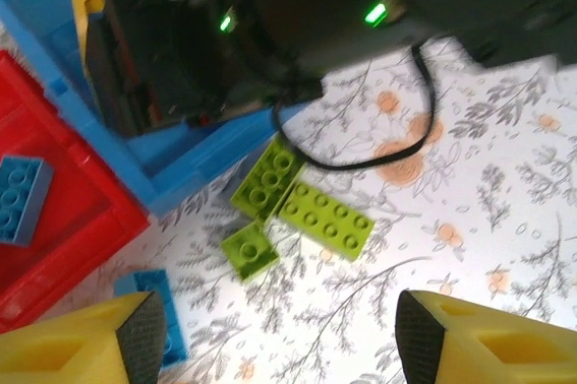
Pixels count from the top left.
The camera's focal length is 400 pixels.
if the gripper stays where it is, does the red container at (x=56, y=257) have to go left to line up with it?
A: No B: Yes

A

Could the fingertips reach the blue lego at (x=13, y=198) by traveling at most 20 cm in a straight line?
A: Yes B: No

B

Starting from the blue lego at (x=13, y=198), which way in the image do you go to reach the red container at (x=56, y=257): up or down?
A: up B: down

B

